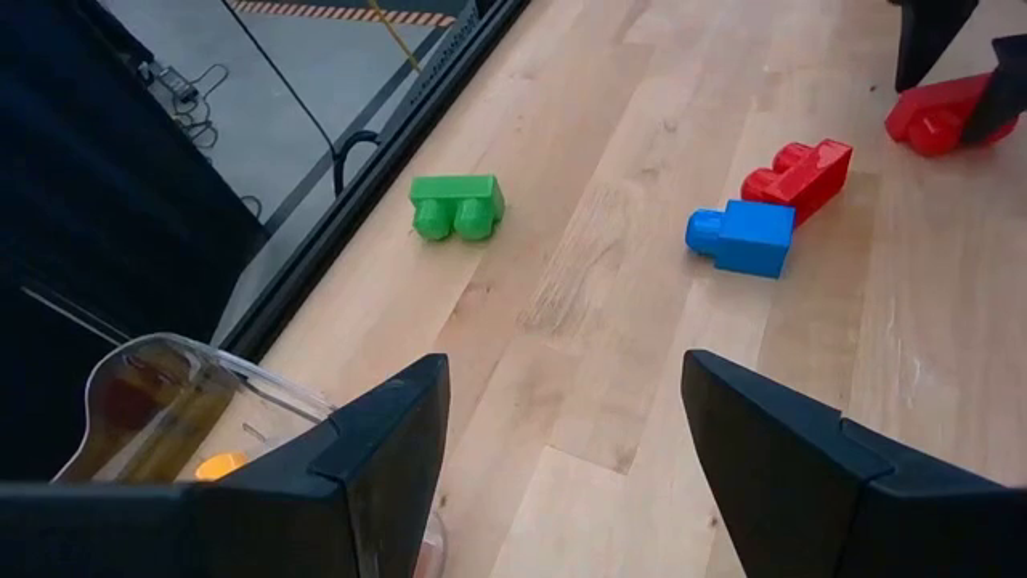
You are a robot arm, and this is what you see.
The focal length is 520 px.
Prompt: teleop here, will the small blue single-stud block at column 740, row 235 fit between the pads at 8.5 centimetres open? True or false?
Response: true

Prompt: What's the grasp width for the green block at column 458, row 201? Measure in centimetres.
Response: 4.0 centimetres

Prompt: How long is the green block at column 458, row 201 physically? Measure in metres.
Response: 0.063 metres

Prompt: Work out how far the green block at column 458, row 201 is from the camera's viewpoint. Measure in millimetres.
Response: 373 millimetres

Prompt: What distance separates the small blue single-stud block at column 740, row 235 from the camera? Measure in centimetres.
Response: 30.5 centimetres

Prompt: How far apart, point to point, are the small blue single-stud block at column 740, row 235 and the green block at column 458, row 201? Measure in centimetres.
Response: 18.9 centimetres

